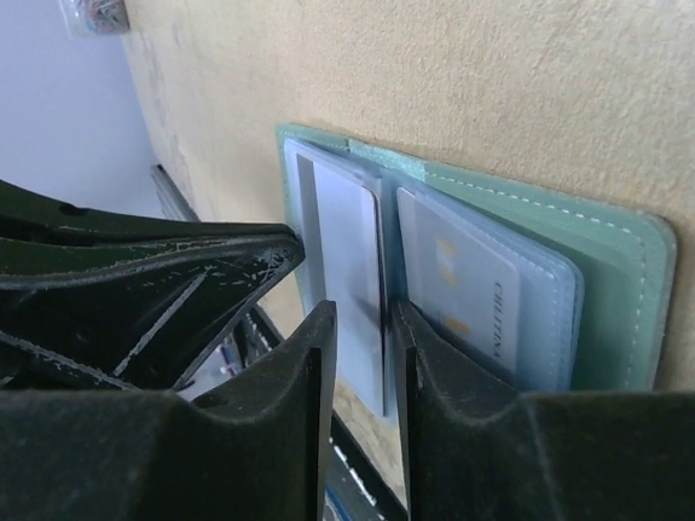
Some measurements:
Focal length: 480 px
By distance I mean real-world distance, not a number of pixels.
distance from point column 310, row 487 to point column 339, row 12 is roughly 121 mm
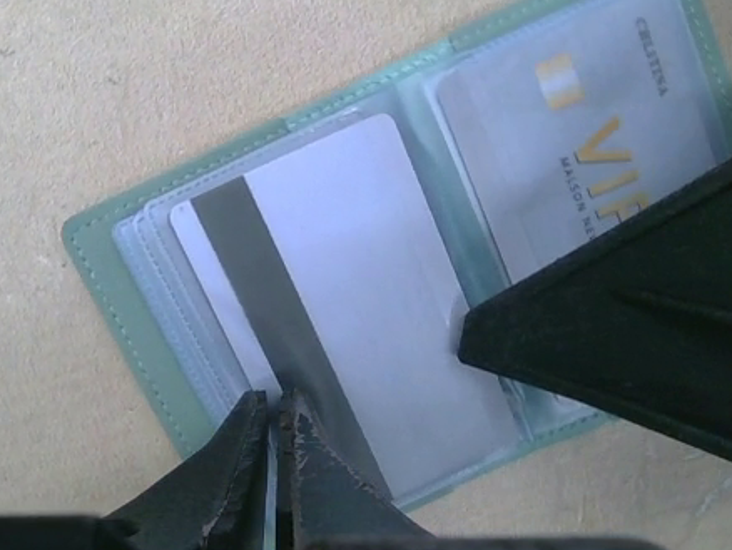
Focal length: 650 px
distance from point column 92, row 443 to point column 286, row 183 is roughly 82 mm
